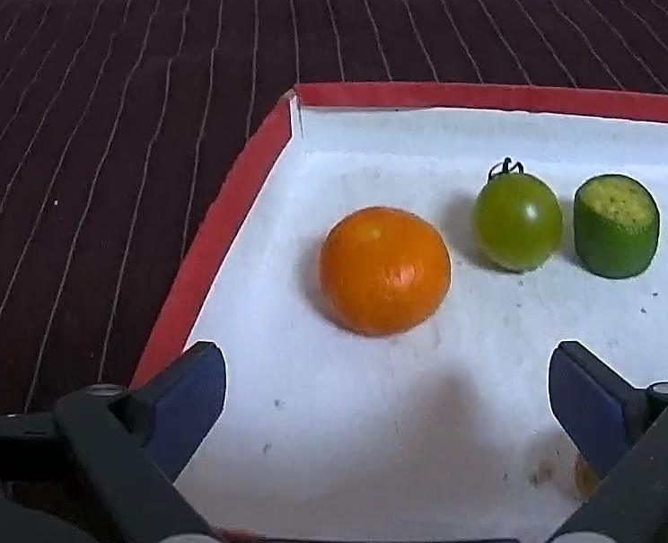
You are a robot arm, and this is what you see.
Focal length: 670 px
Question: Nearer to camera: point (325,164), or point (291,486)?
Answer: The closer one is point (291,486).

Question: Distance of point (41,77) from the lens?
Answer: Somewhere near 38.5 cm.

Question: Point (157,521) and point (325,164): distance?
Answer: About 23.0 cm apart.

Question: camera to point (241,362) distance pls
Answer: Close to 22.0 cm.

Question: does point (157,521) sit closer to the lens than point (299,61) does
Answer: Yes.

Question: Tell me how far it is between point (241,362) and point (41,77).
Answer: About 27.2 cm.

Question: Give me the range from the camera to point (581,12).
Answer: Roughly 38.8 cm from the viewpoint.

